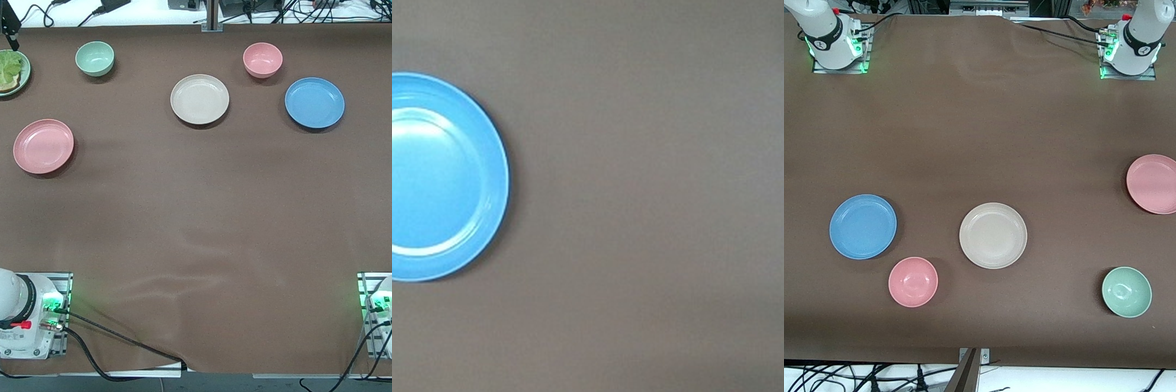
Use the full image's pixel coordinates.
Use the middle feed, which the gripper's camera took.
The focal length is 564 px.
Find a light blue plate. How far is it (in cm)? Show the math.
Location: (404, 176)
Endpoints: (406, 73), (406, 281)
Size in the image = 281 - 73 = 208 px
True size ≈ 19.8 cm
Depth = focal length · true size / size in the image = 564 · 19.8 / 208 = 53.7 cm
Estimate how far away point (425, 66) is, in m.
0.538
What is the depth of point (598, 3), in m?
0.522
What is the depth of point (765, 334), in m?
0.563
